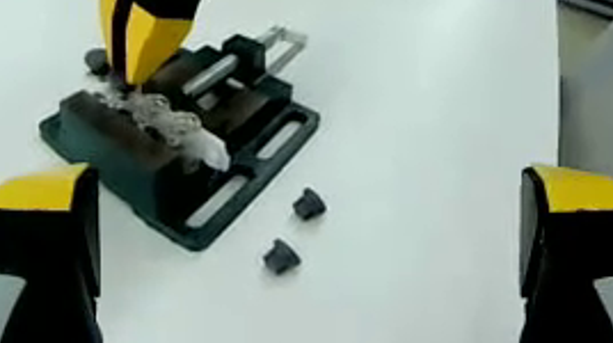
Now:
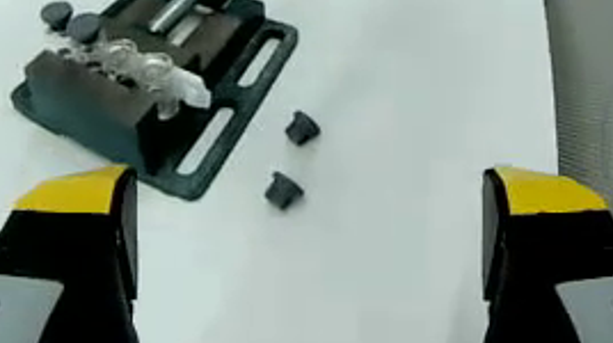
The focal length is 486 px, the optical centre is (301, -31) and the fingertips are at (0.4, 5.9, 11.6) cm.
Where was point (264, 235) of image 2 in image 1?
[263, 295]
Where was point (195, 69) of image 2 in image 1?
[220, 134]
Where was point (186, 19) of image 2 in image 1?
[217, 89]
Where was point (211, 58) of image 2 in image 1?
[235, 127]
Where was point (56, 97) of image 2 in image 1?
[84, 134]
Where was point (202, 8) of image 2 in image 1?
[234, 81]
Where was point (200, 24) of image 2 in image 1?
[229, 95]
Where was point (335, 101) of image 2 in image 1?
[345, 185]
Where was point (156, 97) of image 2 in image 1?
[179, 152]
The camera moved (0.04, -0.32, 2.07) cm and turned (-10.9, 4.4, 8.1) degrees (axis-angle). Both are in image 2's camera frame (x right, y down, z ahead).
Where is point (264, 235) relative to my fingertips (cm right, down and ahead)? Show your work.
Match in image 1: (263, 295)
Lens distortion: too large to triangulate
Depth by eye ≈ 20.5 cm
Right of the camera ≈ -1.7 cm
Down from the camera ≈ 12.6 cm
Offset = (right, down, depth) − fingertips = (-1.7, 12.6, 20.5) − (0.4, 5.9, 11.6) = (-2.1, 6.7, 8.9) cm
Between the fingers? no
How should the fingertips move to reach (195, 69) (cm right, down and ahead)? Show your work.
Match in image 1: (220, 134)
Lens distortion: too large to triangulate
Depth by eye ≈ 25.6 cm
Right of the camera ≈ -5.7 cm
Down from the camera ≈ 5.5 cm
Offset = (right, down, depth) − fingertips = (-5.7, 5.5, 25.6) − (0.4, 5.9, 11.6) = (-6.1, -0.4, 14.0) cm
Between the fingers? no
